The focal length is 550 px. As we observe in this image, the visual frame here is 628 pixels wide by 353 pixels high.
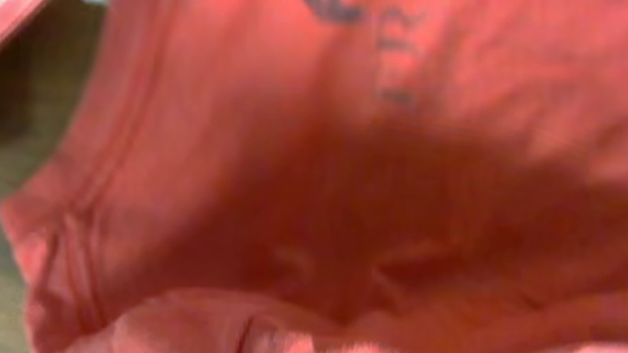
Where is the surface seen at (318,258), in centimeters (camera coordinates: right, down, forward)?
(0.1, 3.1, 20.3)

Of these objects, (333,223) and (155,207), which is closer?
(155,207)

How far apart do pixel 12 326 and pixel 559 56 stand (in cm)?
23.8

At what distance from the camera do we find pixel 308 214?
206 mm

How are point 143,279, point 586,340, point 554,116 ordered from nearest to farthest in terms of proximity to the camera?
point 143,279 → point 586,340 → point 554,116

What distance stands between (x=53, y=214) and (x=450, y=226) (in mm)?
148

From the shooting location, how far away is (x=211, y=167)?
0.194 metres

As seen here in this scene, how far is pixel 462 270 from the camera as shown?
0.709 feet

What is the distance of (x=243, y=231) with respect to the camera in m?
0.197

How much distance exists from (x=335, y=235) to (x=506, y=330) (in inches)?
2.79

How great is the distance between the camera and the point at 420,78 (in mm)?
218

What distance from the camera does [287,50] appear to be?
7.99 inches

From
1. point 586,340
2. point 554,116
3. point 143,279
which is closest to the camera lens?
point 143,279

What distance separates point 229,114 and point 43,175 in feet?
0.227

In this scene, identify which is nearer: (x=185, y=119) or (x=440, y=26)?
(x=185, y=119)

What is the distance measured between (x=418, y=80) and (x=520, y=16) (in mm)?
48

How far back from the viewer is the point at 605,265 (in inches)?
9.05

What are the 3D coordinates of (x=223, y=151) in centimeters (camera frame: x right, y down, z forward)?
(-3.3, -0.9, 19.5)

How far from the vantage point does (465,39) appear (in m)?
0.221

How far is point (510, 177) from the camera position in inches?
8.98

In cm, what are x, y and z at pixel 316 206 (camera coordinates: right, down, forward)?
(0.0, 1.1, 20.7)

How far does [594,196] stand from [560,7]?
77 mm
